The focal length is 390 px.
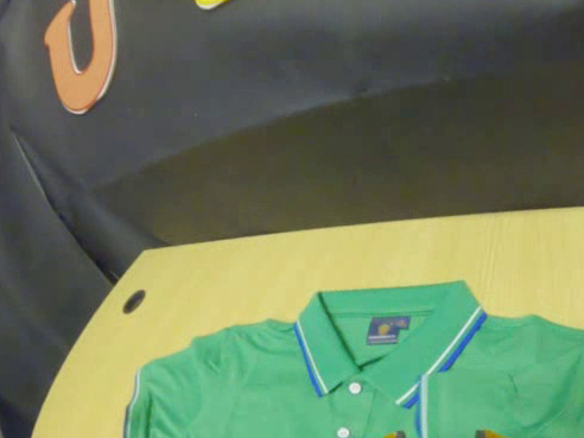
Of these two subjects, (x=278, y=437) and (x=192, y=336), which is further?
(x=192, y=336)

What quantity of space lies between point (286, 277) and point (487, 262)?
23.0 centimetres

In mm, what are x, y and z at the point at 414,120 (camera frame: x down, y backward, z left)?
(-101, -314, -102)

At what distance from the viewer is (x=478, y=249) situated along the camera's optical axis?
0.331 meters

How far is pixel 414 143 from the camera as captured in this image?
1.095ft

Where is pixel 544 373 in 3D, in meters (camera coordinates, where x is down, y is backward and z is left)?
(0.118, -0.192, -0.163)

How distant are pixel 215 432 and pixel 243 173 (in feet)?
1.041

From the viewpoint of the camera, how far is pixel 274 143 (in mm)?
404

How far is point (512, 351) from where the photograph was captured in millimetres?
220

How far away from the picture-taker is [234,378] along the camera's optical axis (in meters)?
0.329

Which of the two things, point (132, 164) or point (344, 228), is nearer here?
point (344, 228)

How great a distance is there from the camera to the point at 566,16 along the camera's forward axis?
18.4 centimetres

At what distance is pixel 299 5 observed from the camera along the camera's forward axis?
0.931 feet

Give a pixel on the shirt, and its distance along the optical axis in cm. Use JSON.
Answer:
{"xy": [248, 414], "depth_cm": 28.3}

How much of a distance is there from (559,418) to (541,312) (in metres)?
0.104

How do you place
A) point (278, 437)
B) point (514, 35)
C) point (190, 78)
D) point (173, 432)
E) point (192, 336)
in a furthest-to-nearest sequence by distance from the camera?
point (192, 336) → point (190, 78) → point (173, 432) → point (278, 437) → point (514, 35)

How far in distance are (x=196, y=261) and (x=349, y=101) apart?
388 millimetres

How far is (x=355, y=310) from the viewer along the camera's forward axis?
33.6 cm
